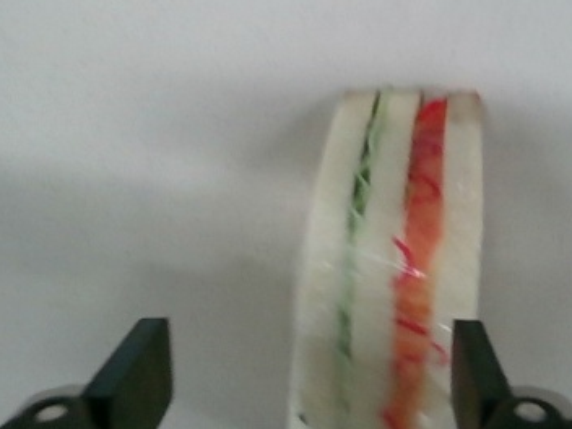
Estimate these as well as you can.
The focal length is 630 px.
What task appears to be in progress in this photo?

The gripper appears to be positioned to pick up or release a sandwich.

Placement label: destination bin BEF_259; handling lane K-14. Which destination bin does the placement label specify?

The placement label specifies destination bin BEF_259.

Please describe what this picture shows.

The picture shows a layered sandwich with green and reddish-orange fillings resting on a plain whitish surface, with two dark gripper fingers at the lower edge.

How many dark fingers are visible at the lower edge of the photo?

Two dark fingers are visible.

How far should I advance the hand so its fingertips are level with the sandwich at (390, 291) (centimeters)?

About 0.7 cm, forward only.

